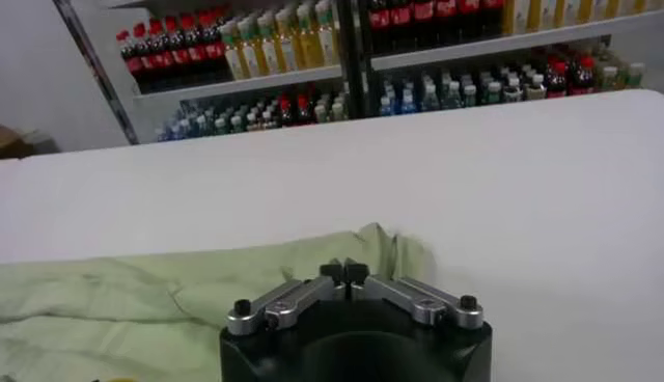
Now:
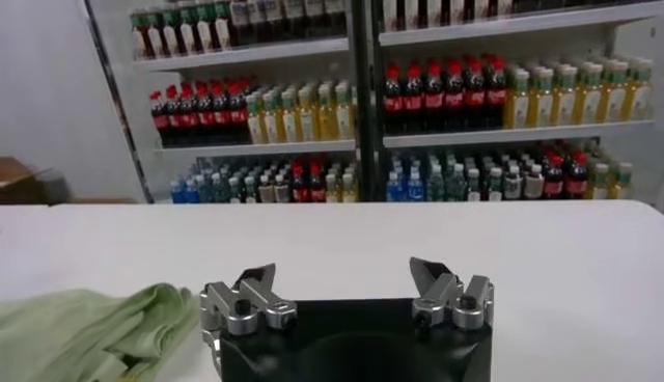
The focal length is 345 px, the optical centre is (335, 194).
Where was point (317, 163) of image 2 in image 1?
[305, 95]
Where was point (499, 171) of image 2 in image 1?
[498, 86]
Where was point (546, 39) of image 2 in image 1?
out of view
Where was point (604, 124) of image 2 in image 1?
[615, 19]
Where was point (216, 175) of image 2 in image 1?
[201, 119]
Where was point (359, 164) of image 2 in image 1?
[349, 93]
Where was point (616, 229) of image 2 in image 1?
[620, 122]
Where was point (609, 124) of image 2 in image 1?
[621, 18]
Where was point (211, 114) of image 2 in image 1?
[185, 51]
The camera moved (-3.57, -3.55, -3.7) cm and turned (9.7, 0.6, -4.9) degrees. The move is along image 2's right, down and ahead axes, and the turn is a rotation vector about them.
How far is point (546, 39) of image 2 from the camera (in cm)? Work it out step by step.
Same point in image 1: out of view, so can't triangulate
Estimated depth ≈ 135.5 cm
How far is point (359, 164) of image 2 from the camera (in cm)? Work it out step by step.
Same point in image 1: (349, 93)
Lens distortion: small
Corrected for the turn = (349, 93) rotated by (-9.7, -0.6, 4.9) degrees = (351, 155)
Parallax in y = 155 − 164 = -9 px, too small to triangulate
Estimated depth ≈ 125.2 cm
